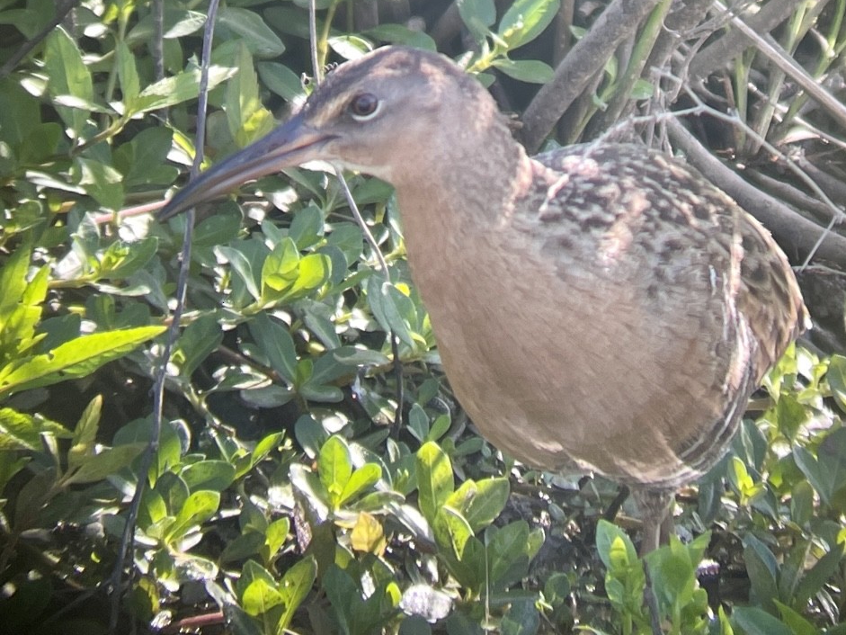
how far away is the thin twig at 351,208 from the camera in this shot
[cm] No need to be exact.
About 49 cm
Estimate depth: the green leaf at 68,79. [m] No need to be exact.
About 0.45 m
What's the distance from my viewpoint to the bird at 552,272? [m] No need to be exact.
About 0.41 m
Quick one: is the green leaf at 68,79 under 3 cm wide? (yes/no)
Yes
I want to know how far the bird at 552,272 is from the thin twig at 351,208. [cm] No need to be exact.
About 11 cm
